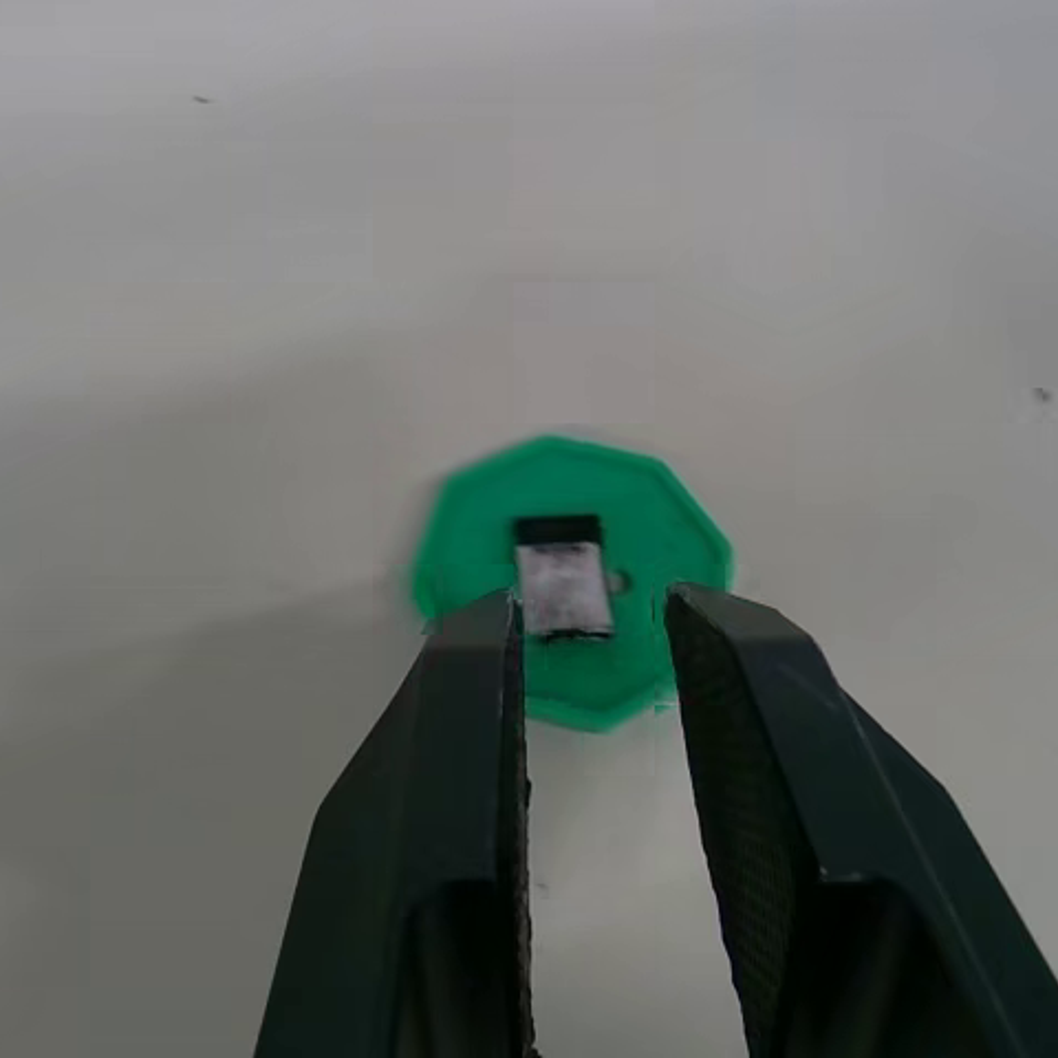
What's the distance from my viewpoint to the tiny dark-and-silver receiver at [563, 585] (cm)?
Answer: 12.7 centimeters
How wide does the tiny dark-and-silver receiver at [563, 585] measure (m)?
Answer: 0.013 meters
